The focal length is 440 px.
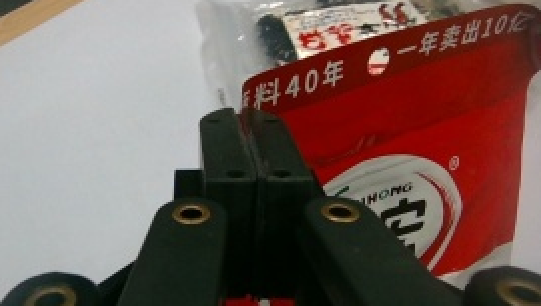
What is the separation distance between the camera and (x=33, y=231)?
0.908ft

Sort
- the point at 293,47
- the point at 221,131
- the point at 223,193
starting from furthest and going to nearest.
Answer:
the point at 293,47
the point at 221,131
the point at 223,193

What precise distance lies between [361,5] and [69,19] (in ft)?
0.95

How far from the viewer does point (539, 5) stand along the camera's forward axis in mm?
463

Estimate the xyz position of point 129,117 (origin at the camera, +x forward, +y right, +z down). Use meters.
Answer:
(0.347, -0.117, -0.030)

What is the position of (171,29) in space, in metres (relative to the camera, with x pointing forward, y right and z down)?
(0.422, -0.099, -0.123)

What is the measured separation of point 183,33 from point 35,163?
189 millimetres

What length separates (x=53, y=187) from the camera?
11.80 inches

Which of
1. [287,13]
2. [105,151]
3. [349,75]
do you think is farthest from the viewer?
[287,13]

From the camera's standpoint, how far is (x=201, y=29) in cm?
42.2

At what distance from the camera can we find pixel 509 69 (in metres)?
0.17

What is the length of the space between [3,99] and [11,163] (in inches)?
2.97

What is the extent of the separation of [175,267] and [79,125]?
313 mm

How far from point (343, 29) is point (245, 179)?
33.6 cm

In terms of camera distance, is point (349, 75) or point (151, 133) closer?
point (349, 75)

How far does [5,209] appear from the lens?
285mm

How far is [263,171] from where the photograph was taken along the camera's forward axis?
0.09m

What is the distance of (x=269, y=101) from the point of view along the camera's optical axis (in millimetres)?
130

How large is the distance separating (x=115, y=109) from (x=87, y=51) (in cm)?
8.6

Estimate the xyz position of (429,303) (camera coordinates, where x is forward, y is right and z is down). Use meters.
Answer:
(0.060, 0.021, 0.020)

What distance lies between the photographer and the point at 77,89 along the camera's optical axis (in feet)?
1.19

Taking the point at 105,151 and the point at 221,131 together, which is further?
the point at 105,151

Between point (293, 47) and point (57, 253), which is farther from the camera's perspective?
point (293, 47)
